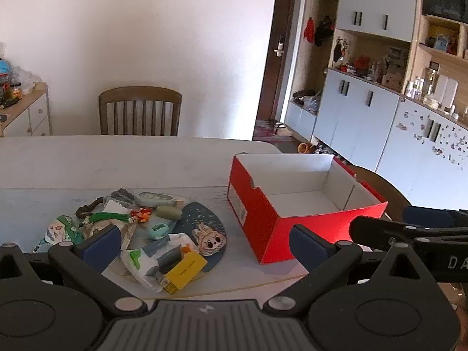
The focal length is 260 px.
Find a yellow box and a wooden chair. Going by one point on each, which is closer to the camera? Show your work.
Yellow box: at (186, 269), depth: about 35.5 cm
Wooden chair: at (139, 112), depth: about 140.2 cm
Depths: 35.5 < 140.2
Closer to the camera: yellow box
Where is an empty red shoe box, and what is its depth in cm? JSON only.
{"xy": [243, 201], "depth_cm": 50.0}
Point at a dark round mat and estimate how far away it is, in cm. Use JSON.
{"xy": [208, 215], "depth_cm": 52.9}
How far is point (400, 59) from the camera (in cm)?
182.1
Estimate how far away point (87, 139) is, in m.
0.766
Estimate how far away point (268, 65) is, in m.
3.131
